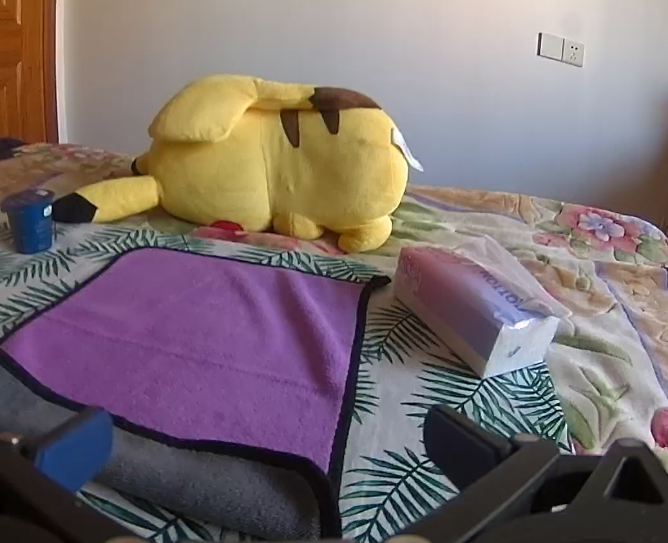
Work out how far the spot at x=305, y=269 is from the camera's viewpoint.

Around 53.7 centimetres

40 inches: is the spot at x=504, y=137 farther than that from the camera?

Yep

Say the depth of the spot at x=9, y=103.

Around 140.8 centimetres

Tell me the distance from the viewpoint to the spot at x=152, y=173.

Around 64.8 centimetres

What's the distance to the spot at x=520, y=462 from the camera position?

Around 8.0 centimetres

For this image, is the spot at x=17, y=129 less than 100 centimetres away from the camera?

Nope

